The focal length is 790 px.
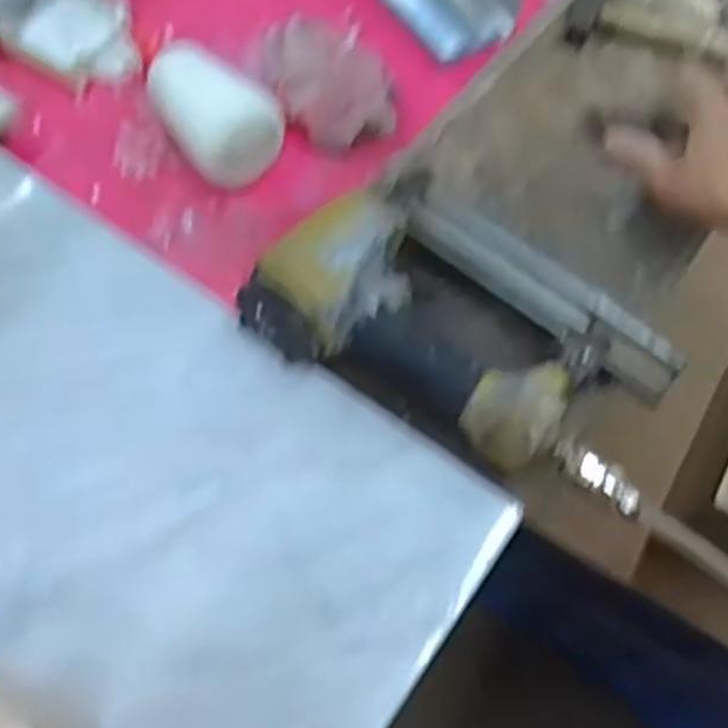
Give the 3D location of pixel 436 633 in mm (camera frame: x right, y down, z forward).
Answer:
(39, 146, 423)

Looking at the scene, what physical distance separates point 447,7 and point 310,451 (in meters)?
0.387

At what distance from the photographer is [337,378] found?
0.479m

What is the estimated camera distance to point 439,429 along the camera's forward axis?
469mm

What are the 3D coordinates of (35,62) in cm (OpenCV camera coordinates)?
(-24.6, -22.6, 59.3)

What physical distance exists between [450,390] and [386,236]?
101mm

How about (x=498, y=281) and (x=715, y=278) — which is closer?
(x=498, y=281)

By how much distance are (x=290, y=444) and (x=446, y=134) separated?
271mm

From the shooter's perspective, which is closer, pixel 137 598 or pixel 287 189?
pixel 137 598

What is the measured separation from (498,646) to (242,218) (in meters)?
0.731

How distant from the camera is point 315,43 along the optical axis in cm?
56.8

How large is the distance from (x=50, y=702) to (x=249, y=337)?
0.228 metres

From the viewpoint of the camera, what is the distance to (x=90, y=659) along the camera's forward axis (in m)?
0.405

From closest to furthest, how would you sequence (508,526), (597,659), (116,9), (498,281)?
(508,526) → (498,281) → (116,9) → (597,659)

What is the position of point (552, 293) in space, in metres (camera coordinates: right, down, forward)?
(0.118, -0.044, 0.499)

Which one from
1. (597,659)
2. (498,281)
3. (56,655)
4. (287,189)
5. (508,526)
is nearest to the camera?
(56,655)

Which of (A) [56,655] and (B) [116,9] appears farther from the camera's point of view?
(B) [116,9]

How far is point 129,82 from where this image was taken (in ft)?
1.975

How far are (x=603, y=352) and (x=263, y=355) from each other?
0.677 ft

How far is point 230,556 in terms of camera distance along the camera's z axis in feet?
1.433

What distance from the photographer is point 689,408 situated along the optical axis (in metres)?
0.831

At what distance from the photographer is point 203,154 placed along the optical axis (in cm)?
51.9

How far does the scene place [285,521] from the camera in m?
0.446
